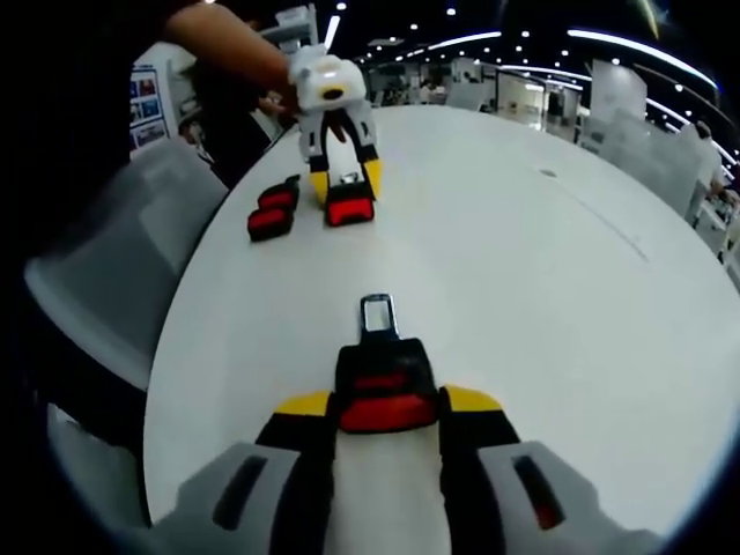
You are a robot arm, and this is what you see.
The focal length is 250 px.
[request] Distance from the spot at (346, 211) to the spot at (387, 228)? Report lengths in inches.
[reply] about 2 inches
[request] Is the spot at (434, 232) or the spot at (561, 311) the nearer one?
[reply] the spot at (561, 311)
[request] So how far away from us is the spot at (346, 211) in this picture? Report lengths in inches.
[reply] about 9 inches
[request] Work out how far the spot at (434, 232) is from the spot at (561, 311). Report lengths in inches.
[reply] about 6 inches
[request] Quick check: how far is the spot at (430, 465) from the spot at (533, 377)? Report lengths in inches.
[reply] about 3 inches
